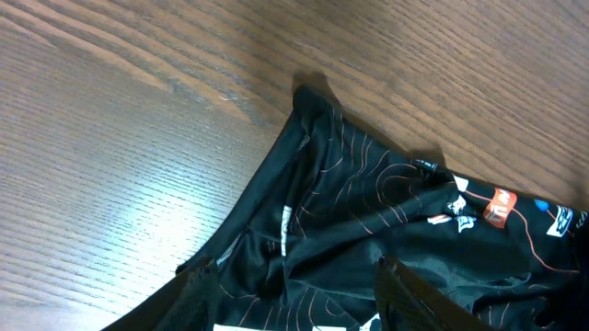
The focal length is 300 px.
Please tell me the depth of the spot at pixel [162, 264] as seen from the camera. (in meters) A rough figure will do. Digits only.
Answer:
0.23
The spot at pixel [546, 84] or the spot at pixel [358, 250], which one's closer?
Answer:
spot at pixel [358, 250]
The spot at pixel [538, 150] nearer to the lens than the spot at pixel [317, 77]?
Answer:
No.
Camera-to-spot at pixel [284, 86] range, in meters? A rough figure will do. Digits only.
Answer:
0.23
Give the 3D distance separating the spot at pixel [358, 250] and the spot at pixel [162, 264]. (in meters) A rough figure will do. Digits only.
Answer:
0.15
